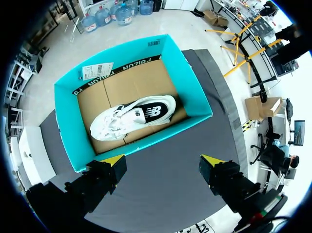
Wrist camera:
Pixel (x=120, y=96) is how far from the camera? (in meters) about 0.350 meters
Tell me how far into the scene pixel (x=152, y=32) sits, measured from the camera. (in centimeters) about 120.6 centimeters
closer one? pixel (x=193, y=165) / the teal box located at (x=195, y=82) the teal box located at (x=195, y=82)
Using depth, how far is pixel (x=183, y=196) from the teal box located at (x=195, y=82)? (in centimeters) about 47.7 centimeters
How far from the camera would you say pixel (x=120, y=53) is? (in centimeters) about 24.5 centimeters
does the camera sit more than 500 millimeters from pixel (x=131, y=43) no
